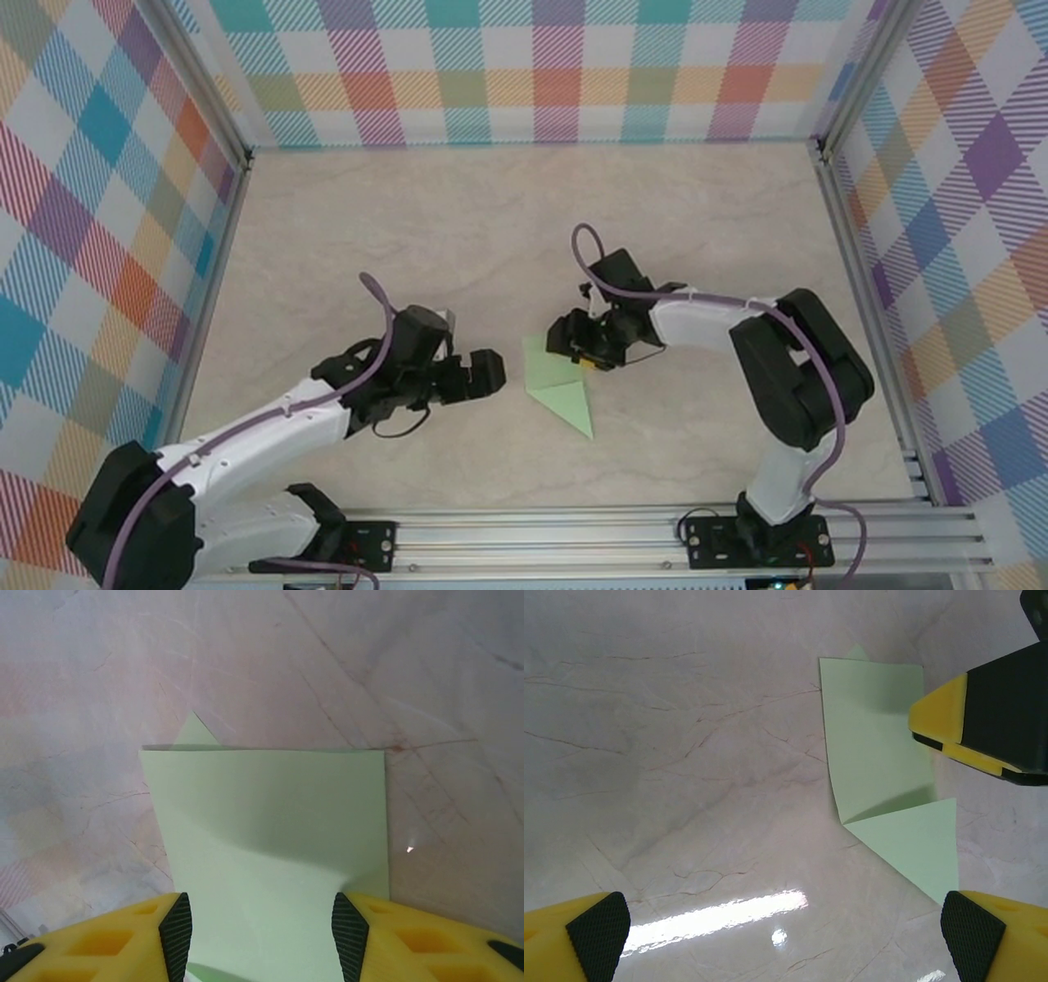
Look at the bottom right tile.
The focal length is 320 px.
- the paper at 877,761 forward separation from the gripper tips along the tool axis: 13.3 cm
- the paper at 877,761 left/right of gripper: right
